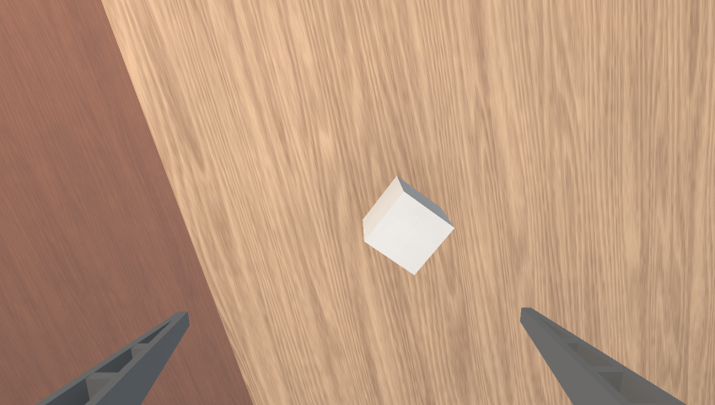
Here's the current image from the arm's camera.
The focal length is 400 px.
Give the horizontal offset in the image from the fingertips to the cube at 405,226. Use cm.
Right by 3.1 centimetres.
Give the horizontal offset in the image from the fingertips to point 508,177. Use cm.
Right by 10.6 centimetres.
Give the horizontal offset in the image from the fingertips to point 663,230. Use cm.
Right by 22.2 centimetres.
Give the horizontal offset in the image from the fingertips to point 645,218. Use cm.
Right by 20.7 centimetres.
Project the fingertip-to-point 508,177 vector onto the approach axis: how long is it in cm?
15.0 centimetres.
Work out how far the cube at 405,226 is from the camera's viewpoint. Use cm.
24.1 centimetres.
